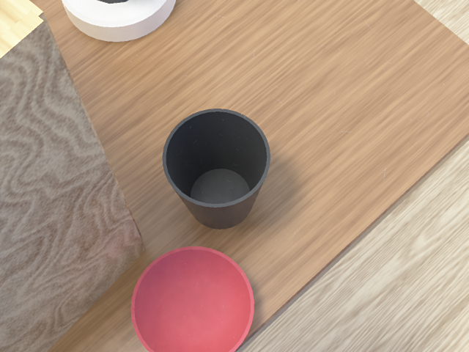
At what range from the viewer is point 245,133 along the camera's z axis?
64.4 centimetres

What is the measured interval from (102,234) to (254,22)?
1.046 ft

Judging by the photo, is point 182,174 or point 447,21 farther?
point 447,21

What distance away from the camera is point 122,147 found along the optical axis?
2.385ft

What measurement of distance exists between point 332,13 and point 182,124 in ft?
0.827

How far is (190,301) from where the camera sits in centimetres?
66.2

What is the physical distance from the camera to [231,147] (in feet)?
2.216

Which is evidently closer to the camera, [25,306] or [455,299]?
[25,306]

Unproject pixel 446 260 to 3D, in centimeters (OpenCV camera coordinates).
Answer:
(47.9, 19.1, 164.9)

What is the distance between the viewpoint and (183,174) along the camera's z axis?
67.2 centimetres

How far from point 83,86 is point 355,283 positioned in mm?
1032

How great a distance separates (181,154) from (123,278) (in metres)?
0.128

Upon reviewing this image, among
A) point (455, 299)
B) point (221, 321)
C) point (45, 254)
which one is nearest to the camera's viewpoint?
point (45, 254)

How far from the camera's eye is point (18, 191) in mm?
429

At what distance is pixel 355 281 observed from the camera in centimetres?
163.5

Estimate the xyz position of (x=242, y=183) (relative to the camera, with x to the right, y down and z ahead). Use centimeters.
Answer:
(0.8, 0.7, 70.5)

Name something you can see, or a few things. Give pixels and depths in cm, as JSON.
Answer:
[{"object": "cup", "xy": [217, 165], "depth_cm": 70.6}]

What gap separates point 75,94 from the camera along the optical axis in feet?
1.344
